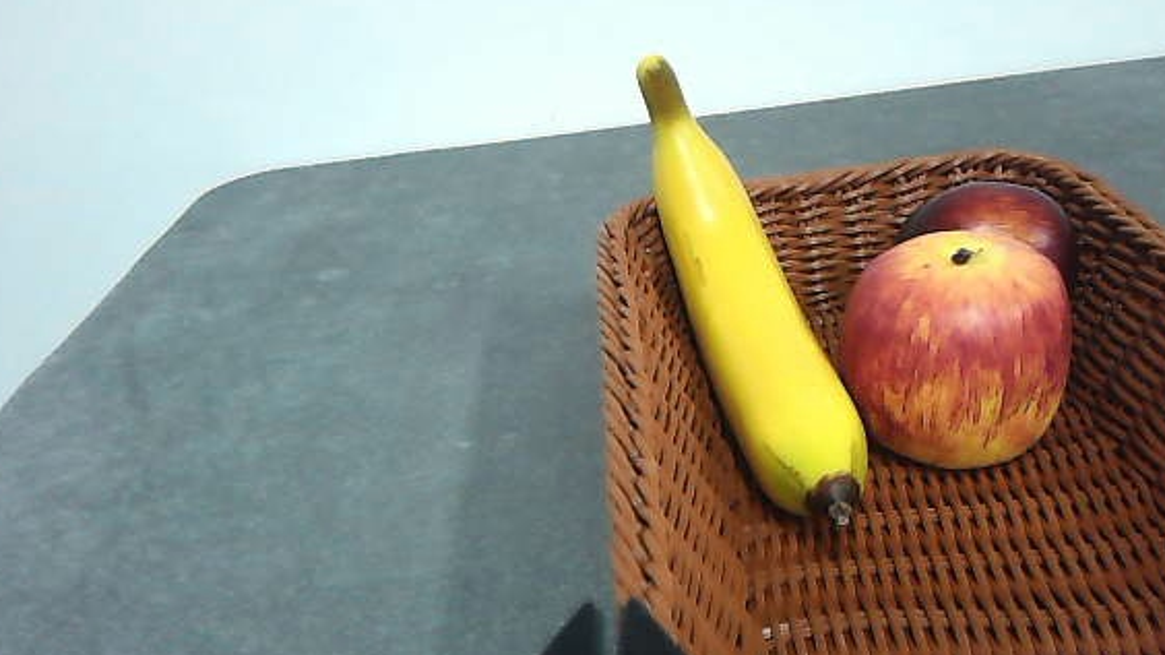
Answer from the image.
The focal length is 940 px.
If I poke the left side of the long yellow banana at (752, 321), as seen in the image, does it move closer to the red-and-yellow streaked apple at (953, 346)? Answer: yes
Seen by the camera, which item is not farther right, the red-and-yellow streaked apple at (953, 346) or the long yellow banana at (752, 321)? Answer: the long yellow banana
